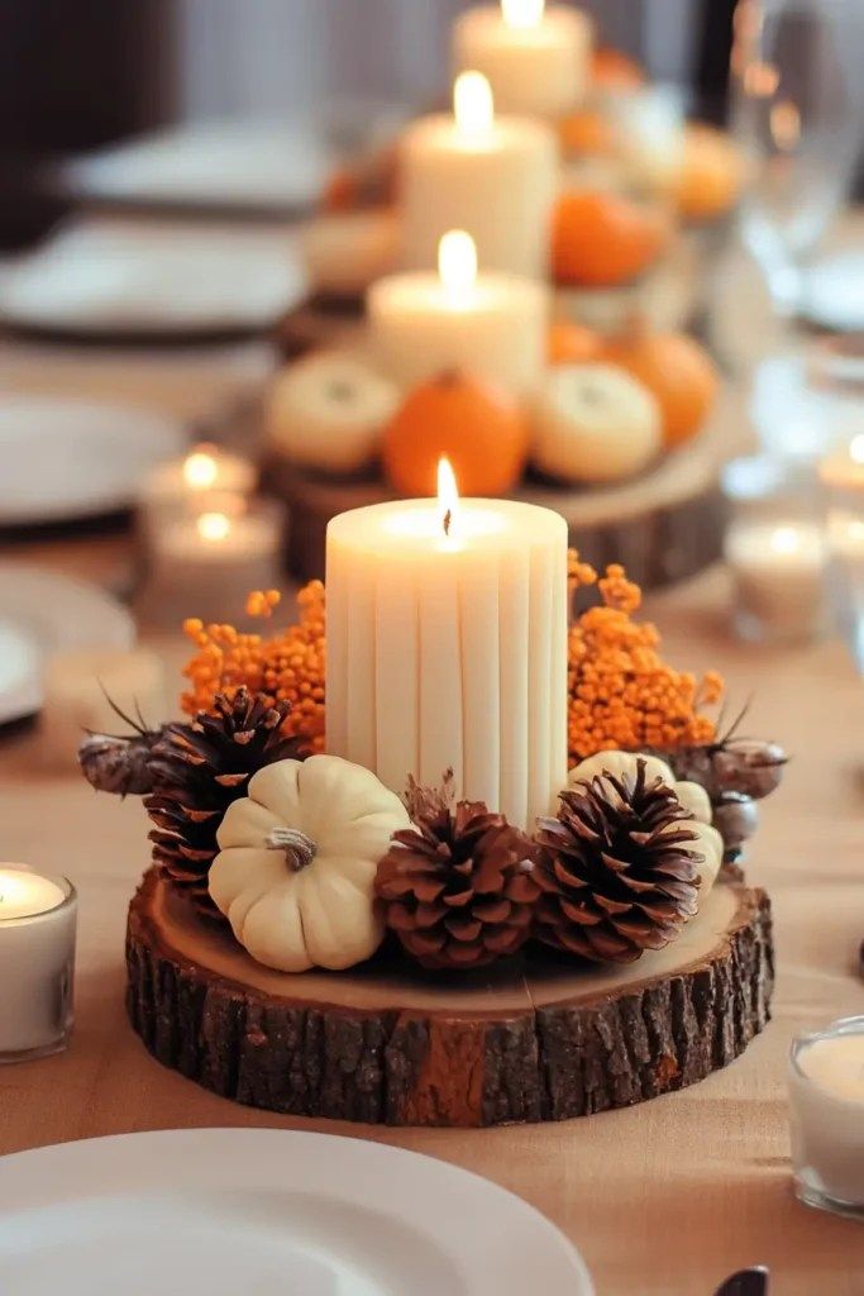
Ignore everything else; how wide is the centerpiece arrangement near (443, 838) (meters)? 0.24
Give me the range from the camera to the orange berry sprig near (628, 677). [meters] 1.25
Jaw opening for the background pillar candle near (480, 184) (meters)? 0.10
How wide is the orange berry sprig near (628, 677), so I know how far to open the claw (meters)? 0.06
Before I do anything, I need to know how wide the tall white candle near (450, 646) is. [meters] 0.09
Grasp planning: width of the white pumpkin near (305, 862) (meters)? 0.08
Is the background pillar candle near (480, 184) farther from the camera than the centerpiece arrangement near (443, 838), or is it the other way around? background pillar candle
